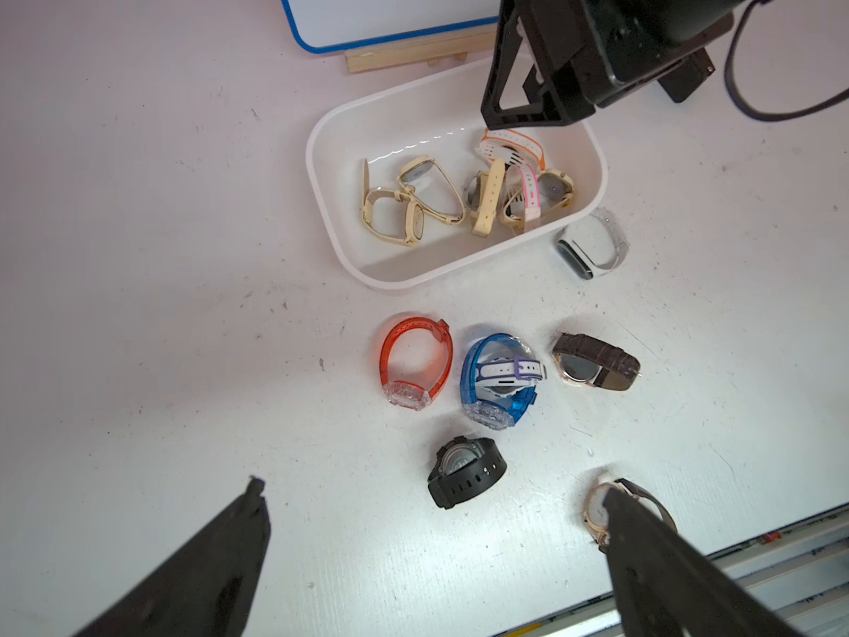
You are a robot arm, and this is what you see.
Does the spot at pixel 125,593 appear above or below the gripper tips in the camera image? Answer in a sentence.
In the camera image, the spot at pixel 125,593 is below the gripper tips.
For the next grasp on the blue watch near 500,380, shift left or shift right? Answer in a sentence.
In the photo, the blue watch near 500,380 is found to the right of the gripper.
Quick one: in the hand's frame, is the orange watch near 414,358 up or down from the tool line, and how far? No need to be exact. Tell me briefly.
The gripper should go 4 inches down.
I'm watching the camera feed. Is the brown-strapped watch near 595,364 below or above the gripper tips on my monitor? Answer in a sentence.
In the shot, the brown-strapped watch near 595,364 is above the gripper tips.
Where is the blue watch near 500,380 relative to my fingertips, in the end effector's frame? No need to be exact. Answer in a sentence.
It's 2 inches right, 4 inches down and 7 inches forward in the gripper's frame.
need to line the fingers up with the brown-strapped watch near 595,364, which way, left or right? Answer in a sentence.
Compared with the jaws, the brown-strapped watch near 595,364 is off to the right.
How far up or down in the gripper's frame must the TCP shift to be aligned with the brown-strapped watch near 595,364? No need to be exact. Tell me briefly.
It's 3 inches down.
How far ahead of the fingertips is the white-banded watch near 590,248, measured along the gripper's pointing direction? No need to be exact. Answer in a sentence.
The forward offset of the white-banded watch near 590,248 from the gripper's fingertips along the gripper's axis is 11 inches.
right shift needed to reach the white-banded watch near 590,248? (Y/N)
Y
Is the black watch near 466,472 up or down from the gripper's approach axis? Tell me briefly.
Move the gripper down.
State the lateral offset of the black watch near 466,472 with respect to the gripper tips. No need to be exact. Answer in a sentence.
To be in line with the black watch near 466,472, the fingertips should slide 1 inch right.
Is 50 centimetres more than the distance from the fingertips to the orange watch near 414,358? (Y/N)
Y
